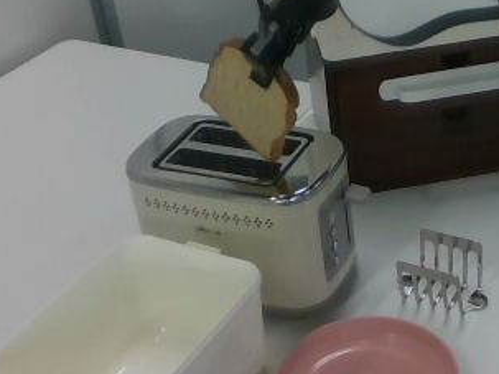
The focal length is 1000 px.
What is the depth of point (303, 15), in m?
0.916
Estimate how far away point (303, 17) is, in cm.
91.8
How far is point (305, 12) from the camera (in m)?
0.913
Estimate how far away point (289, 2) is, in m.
0.908
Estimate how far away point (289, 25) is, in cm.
93.6
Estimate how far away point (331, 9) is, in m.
0.923
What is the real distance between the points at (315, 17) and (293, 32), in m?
0.040
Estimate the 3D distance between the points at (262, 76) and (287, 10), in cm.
11.7
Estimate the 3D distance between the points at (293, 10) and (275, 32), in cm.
3.5
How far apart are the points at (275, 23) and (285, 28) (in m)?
0.010
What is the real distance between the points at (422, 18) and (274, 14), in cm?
22.9
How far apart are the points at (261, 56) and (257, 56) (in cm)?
0.3
